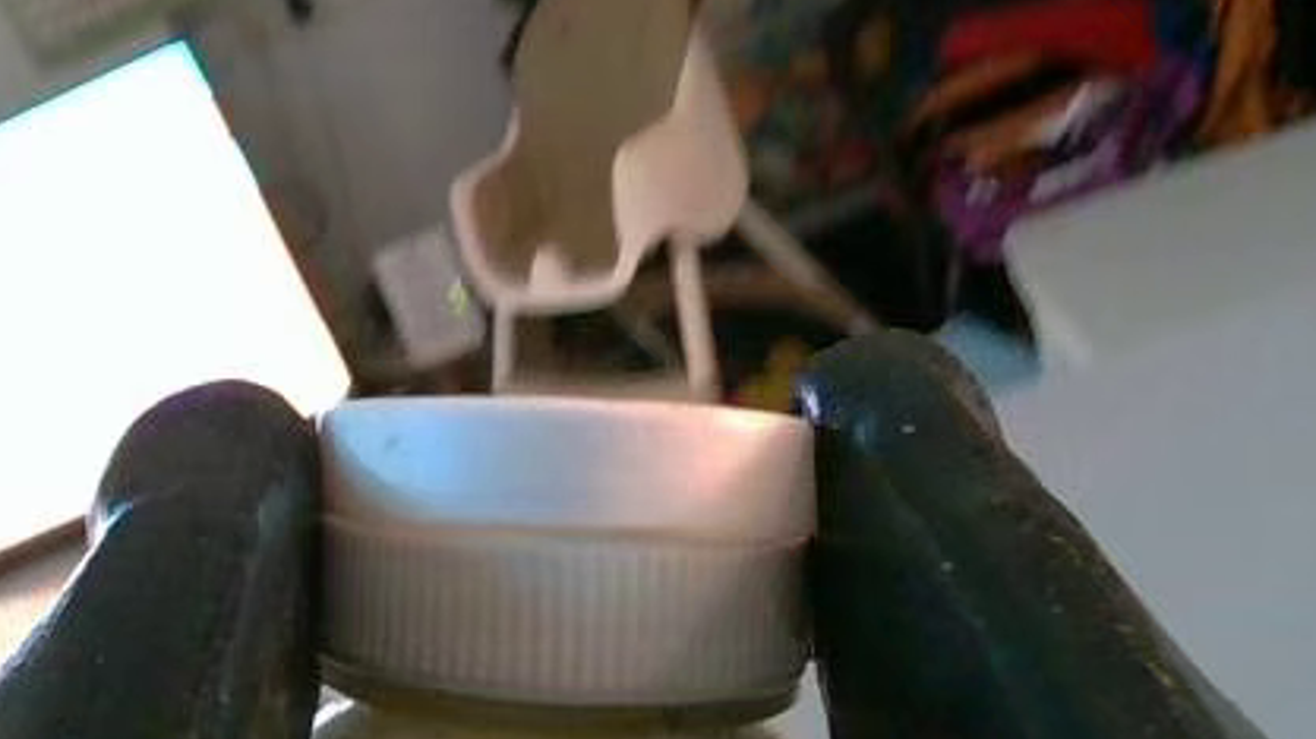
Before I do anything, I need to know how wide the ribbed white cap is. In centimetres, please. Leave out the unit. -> 2.1
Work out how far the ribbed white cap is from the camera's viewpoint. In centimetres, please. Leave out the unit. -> 8.5
